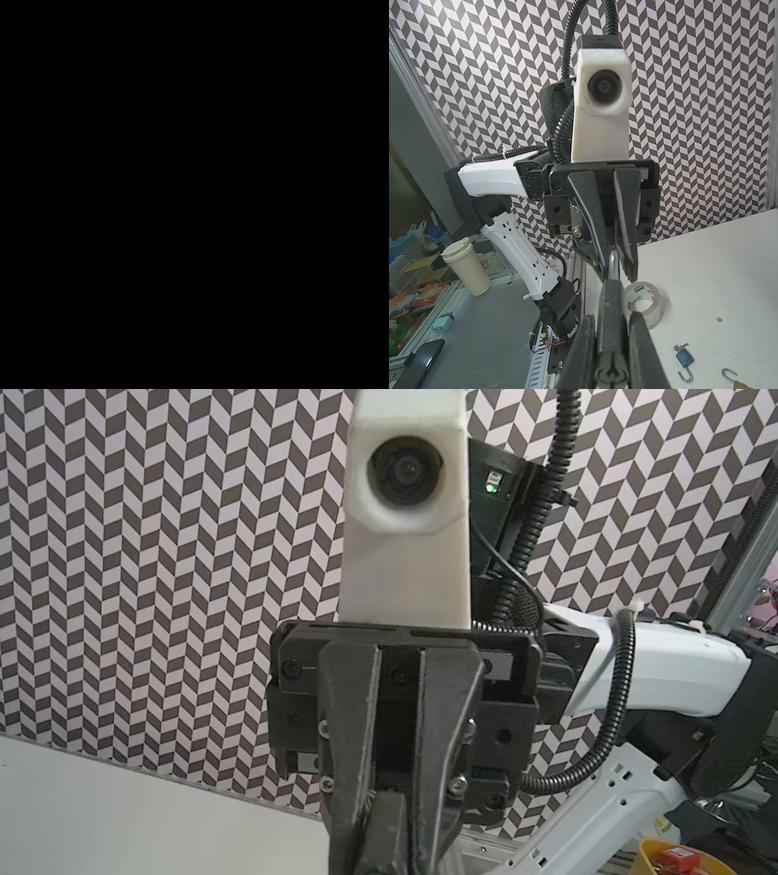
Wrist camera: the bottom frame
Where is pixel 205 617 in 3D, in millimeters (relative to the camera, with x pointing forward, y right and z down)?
(697, -262, -15)

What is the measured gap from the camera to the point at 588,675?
327 mm

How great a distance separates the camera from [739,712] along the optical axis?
40.1 centimetres

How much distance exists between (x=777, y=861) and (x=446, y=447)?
1.377 meters

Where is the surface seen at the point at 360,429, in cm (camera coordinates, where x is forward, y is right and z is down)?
(14.1, -0.8, -5.0)

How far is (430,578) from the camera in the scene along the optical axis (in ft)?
0.588

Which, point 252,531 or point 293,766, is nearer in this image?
point 293,766

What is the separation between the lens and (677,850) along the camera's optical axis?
0.808 meters

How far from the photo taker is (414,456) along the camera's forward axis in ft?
0.487

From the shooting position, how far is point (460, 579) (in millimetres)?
180

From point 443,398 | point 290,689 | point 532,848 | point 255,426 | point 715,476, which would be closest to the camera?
point 443,398

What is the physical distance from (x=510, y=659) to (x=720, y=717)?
12.02 inches

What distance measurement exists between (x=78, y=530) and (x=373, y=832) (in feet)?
2.299

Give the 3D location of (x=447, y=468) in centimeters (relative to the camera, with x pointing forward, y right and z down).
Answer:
(14.6, 1.6, -4.1)

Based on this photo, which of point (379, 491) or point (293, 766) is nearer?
point (379, 491)

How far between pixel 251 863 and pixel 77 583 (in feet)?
1.441

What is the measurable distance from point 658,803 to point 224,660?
556mm

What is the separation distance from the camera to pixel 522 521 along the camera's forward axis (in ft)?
0.770

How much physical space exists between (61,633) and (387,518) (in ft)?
2.363

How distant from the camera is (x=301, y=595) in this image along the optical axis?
0.693m

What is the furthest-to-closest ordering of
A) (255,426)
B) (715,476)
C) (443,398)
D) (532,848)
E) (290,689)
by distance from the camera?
(715,476), (255,426), (532,848), (290,689), (443,398)

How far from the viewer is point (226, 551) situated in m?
0.671
